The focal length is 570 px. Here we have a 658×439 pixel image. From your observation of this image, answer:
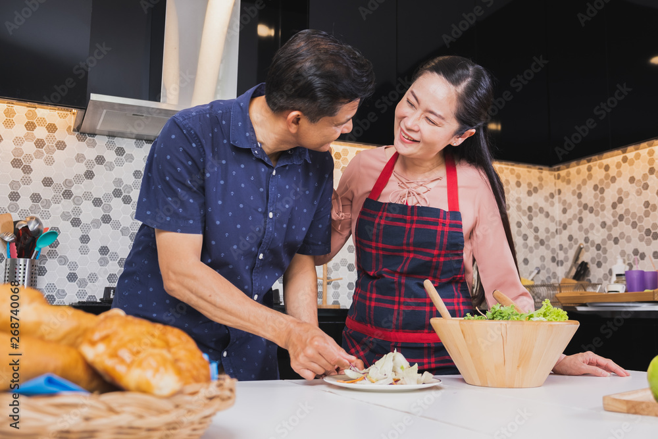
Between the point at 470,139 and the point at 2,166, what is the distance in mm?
2133

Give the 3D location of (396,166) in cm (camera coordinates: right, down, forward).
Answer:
(19, -15, 162)

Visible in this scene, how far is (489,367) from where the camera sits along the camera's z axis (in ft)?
3.36

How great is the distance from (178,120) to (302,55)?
308mm

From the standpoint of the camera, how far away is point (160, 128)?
2.73 metres

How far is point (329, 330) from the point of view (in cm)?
252

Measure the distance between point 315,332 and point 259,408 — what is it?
0.25m

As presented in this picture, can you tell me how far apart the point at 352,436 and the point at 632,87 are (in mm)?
3034

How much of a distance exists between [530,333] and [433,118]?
673 millimetres

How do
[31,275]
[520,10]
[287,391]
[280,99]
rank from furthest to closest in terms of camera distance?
[520,10]
[31,275]
[280,99]
[287,391]

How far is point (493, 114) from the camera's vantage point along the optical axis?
3373 millimetres

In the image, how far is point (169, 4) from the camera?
2.61 metres

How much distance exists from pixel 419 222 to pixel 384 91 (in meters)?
1.74

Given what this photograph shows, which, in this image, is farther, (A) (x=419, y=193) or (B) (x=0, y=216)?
(B) (x=0, y=216)

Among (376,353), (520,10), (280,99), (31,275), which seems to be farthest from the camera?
(520,10)

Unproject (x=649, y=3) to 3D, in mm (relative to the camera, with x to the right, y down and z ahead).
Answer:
(1673, -1126, 2971)

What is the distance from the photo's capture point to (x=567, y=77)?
11.4 feet

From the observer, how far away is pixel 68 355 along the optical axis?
0.50m

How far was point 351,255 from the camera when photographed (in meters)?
3.27

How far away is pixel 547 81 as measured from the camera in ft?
11.7

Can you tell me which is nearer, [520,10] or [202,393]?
[202,393]

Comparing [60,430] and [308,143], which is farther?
[308,143]

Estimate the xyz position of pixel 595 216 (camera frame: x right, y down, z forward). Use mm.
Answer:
(1678, -21, 3592)
